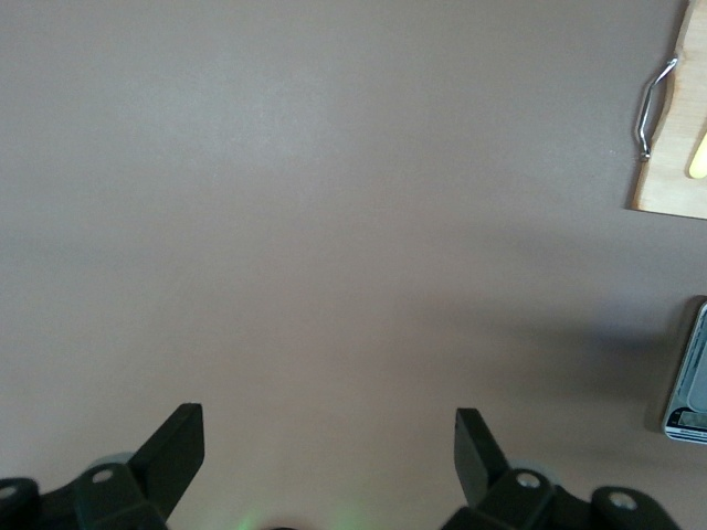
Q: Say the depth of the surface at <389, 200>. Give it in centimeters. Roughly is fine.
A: 56 cm
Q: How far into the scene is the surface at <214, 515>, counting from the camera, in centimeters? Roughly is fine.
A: 69 cm
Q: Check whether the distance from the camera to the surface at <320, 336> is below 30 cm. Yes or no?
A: No
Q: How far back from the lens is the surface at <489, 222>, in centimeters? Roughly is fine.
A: 56 cm
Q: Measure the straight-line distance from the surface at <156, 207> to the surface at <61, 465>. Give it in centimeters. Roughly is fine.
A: 46 cm
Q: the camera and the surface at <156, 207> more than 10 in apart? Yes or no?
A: Yes
